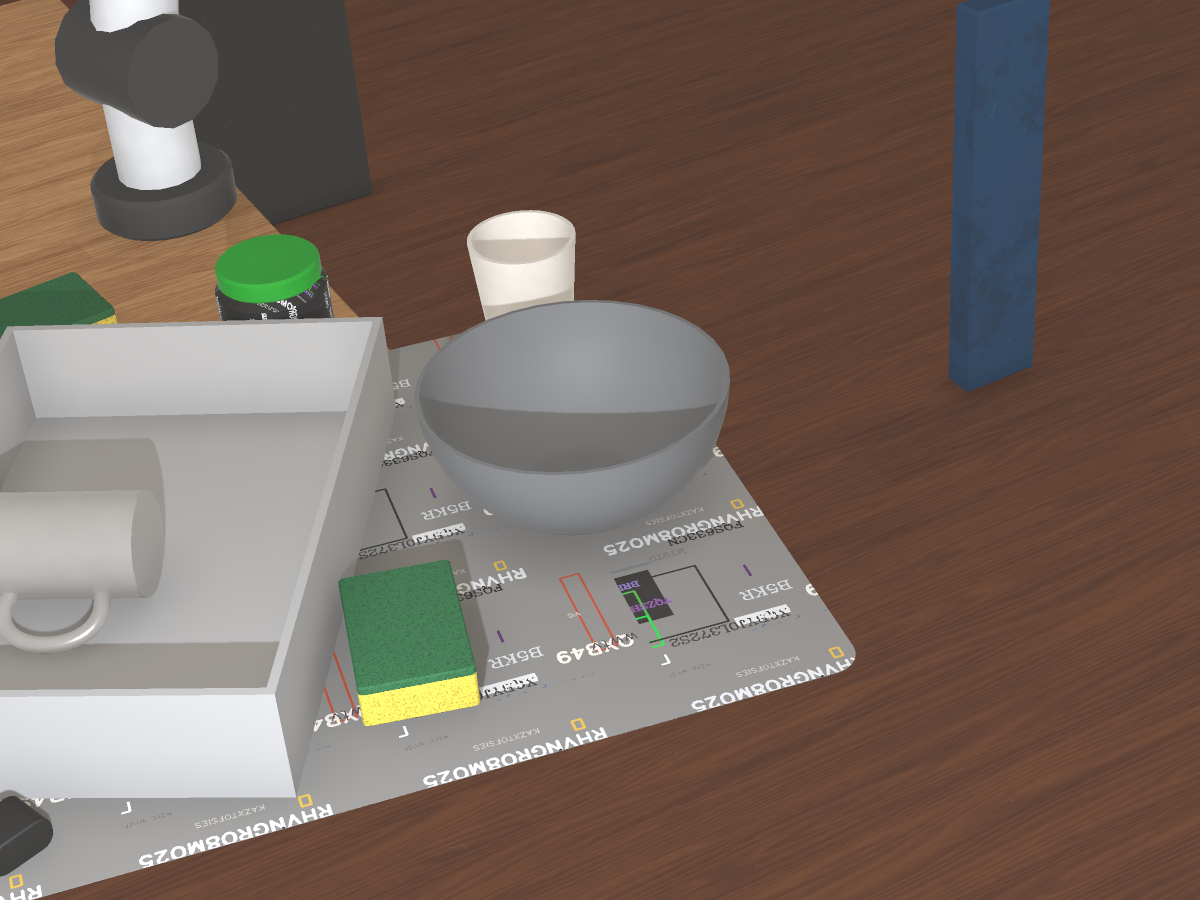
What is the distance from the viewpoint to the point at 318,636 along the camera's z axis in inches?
49.80

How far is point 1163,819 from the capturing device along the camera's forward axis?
2290 millimetres

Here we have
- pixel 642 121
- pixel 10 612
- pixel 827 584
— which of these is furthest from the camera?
pixel 642 121

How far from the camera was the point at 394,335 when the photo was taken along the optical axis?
3.19 meters

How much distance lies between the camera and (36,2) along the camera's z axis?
7.068 ft

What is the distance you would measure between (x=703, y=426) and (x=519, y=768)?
46.23 inches

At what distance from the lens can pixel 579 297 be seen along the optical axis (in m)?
3.24

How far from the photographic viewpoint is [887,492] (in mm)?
2793

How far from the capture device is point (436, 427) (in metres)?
1.40

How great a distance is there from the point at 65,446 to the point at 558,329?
350mm

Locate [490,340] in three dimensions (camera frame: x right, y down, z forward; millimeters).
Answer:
(-72, -72, 1442)

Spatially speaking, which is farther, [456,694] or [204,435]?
[204,435]

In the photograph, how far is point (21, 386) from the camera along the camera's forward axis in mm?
1505

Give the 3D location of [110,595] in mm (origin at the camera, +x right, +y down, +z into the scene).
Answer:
(-297, 88, 1328)

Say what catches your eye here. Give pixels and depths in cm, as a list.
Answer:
- mug (76, 555): 130.9 cm
- bowl (574, 412): 146.2 cm

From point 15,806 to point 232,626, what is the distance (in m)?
0.19

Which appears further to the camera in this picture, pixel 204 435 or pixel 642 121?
pixel 642 121

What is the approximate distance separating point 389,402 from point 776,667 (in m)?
0.37
